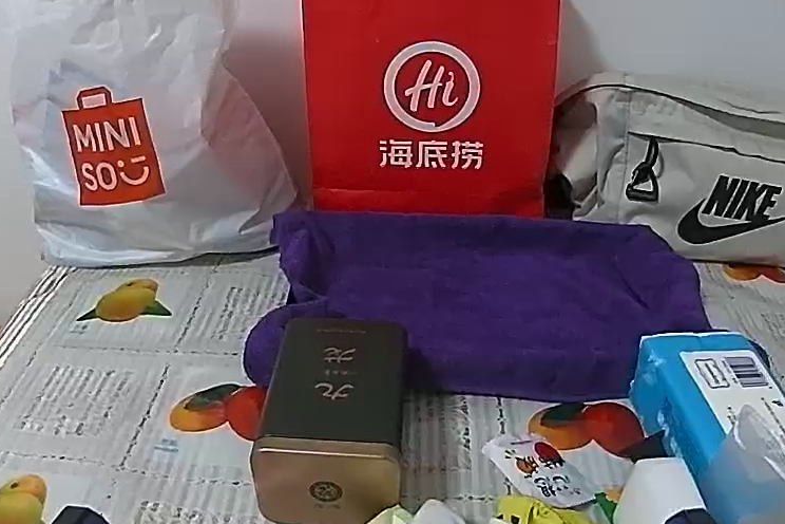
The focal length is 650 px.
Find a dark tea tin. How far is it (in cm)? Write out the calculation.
Location: (332, 419)
Edges: (260, 420), (402, 426)
Apparent size = sqrt((402 - 260)^2 + (426 - 420)^2) = 142 px
Physical size ≈ 7.7 cm
Distance from the camera = focal length * physical size / apparent size = 650 * 7.7 / 142 = 35.2 cm
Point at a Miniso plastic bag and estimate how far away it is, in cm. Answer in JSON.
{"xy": [130, 103], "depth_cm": 46.8}
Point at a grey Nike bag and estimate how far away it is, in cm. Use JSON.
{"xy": [715, 176], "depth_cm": 57.1}
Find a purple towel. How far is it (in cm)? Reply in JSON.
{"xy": [483, 298], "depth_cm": 54.9}
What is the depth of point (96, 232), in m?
0.558
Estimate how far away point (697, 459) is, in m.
0.341
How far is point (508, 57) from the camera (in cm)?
53.1
